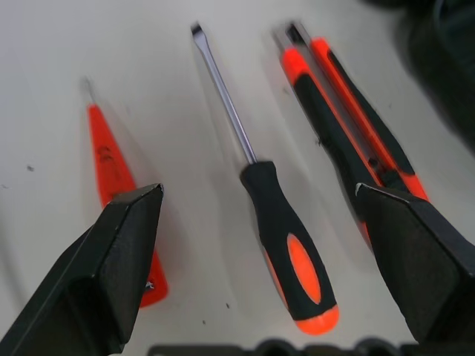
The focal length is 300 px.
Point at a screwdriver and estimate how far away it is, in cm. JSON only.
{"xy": [292, 257], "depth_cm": 13.5}
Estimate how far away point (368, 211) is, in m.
0.097
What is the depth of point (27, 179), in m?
0.142
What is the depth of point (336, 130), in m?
0.159
